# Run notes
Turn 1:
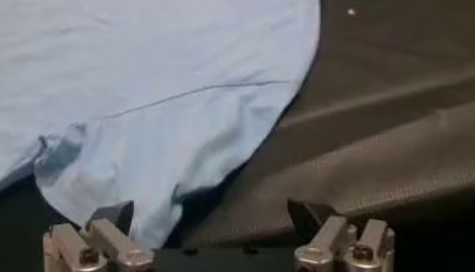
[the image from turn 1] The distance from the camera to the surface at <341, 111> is 30.3 cm.
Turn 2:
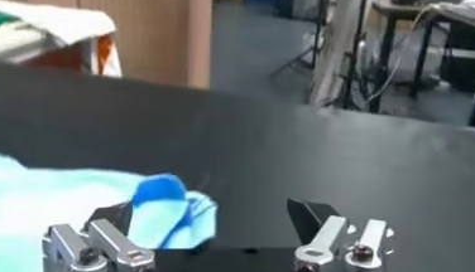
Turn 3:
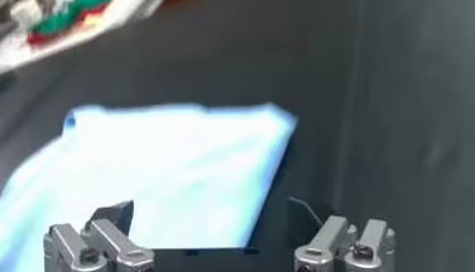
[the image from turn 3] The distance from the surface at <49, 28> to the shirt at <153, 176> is 84.0 cm.
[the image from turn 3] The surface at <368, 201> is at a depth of 27.1 cm.
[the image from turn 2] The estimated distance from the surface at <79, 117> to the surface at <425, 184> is 38.6 cm.
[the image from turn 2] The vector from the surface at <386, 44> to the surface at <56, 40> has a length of 166.2 cm.
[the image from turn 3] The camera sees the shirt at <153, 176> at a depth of 35.9 cm.
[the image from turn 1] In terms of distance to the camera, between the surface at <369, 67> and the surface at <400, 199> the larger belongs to the surface at <369, 67>.
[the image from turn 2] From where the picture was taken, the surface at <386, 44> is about 212.4 cm away.
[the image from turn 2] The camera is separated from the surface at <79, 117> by 49.5 cm.
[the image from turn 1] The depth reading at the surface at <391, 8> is 36.3 cm.
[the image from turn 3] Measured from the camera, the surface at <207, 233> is 28.6 cm away.
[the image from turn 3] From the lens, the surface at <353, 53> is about 40.3 cm away.
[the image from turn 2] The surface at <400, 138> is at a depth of 50.9 cm.
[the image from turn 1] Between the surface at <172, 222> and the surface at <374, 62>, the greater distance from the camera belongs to the surface at <374, 62>.
